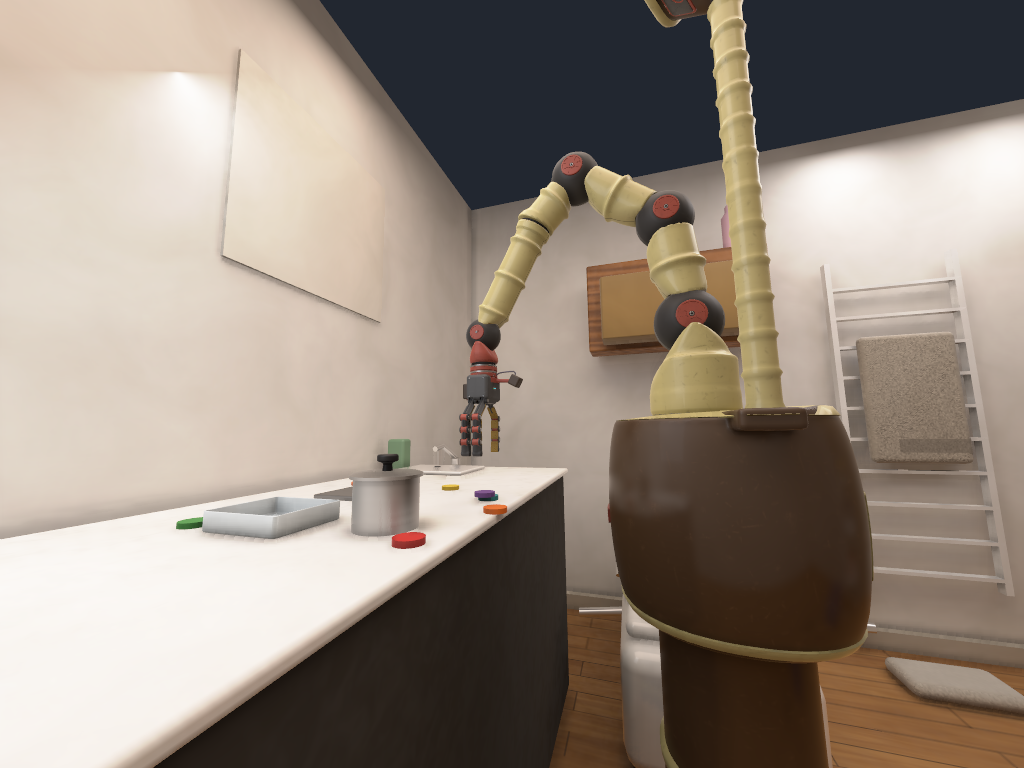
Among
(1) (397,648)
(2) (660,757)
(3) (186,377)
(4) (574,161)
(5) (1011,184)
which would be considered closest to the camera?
(1) (397,648)

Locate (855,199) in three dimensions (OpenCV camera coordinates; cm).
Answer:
(183.1, -98.3, 198.1)

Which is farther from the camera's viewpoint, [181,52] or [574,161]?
[181,52]

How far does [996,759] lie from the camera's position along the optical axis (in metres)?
1.14

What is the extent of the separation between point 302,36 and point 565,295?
167.0cm

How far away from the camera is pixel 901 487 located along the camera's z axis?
1.79 meters

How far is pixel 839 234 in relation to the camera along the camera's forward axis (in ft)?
6.51

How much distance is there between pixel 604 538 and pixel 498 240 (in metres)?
2.05

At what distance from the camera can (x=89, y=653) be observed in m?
0.28

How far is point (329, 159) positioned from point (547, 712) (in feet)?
6.50

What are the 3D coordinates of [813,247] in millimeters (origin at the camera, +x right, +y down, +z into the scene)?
(1634, -740, 2014)

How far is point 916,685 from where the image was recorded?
4.605 feet

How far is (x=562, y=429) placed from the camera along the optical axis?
230.9 cm

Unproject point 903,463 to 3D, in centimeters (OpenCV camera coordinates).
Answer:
(189.4, 38.5, 179.7)

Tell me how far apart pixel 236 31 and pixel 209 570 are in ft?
4.71

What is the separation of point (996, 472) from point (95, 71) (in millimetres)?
3372

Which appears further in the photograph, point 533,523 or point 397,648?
point 533,523

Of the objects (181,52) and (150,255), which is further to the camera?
(181,52)

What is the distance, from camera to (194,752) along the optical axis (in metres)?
0.24

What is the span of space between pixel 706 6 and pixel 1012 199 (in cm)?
235.6

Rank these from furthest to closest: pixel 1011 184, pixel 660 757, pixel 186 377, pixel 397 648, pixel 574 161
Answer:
1. pixel 1011 184
2. pixel 660 757
3. pixel 186 377
4. pixel 574 161
5. pixel 397 648

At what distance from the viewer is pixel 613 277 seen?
1.92m

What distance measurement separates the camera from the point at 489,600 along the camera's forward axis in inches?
28.30
